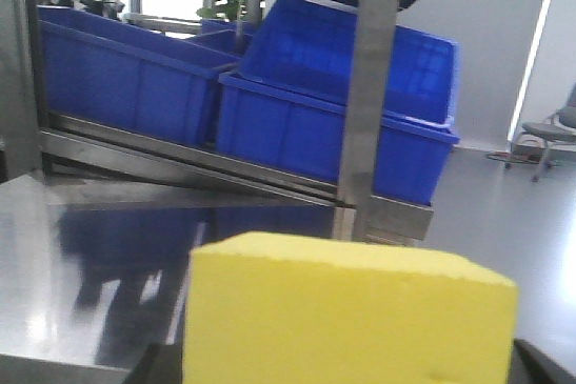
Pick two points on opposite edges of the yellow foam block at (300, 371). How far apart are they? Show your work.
Real size ≈ 5.2 cm
Opposite edges: (182, 366), (507, 380)
Apparent size = √((507 − 182)² + (380 − 366)²) = 325 px
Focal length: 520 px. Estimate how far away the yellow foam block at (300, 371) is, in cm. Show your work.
Distance = focal length × real size ÷ apparent size = 520 × 5.2 ÷ 325 = 8.3 cm
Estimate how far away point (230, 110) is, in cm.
100.2
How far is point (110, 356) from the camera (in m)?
0.470
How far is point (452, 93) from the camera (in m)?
1.030
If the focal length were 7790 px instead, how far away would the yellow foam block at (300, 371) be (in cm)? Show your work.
Distance = focal length × real size ÷ apparent size = 7790 × 5.2 ÷ 325 = 124.6 cm
